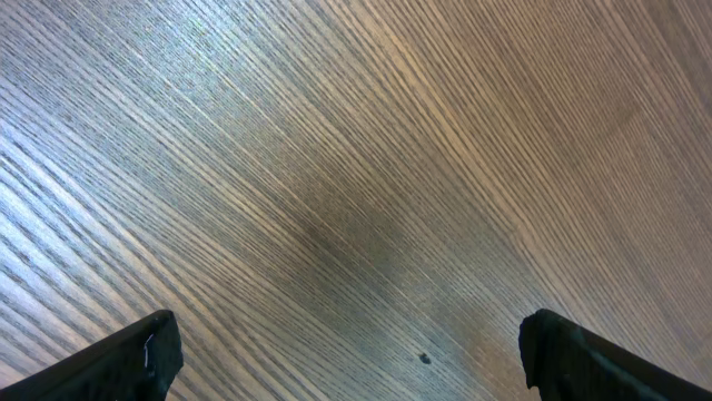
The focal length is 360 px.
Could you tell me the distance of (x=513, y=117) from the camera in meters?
0.17

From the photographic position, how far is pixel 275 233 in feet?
0.52

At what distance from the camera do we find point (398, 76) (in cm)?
15.8

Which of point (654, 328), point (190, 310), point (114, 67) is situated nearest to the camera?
point (114, 67)

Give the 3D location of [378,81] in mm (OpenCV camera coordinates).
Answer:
(10, -52, 157)

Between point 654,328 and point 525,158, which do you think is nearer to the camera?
point 525,158

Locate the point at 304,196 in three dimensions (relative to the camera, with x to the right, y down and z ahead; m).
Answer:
(-0.023, -0.002, 0.158)

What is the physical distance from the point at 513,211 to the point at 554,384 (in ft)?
0.37

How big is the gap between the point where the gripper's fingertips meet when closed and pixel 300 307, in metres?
0.08

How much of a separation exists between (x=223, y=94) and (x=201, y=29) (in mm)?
25

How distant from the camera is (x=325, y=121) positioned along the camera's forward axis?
6.08 inches

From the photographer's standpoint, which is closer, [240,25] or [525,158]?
[240,25]

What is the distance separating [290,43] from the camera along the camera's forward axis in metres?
0.15

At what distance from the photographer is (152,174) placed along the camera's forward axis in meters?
0.14

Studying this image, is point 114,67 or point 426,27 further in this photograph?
point 426,27

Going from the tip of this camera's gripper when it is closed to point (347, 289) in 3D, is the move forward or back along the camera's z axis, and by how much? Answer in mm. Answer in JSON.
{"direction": "forward", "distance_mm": 75}

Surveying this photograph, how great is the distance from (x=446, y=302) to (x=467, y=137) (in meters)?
0.08

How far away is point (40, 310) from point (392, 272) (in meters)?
0.15

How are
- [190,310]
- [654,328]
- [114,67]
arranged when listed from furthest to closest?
[654,328] > [190,310] > [114,67]

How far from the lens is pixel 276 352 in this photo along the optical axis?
0.17 meters

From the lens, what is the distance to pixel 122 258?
0.475ft

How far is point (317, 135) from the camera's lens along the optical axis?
0.15 m

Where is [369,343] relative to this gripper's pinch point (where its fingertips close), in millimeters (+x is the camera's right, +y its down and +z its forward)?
(7, 36, 82)

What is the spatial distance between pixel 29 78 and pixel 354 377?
182 millimetres

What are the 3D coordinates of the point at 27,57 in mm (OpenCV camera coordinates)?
(-117, -51, 127)

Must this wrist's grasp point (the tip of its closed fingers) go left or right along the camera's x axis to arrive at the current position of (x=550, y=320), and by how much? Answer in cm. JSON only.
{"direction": "right", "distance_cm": 4.8}

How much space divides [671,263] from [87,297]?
307 mm
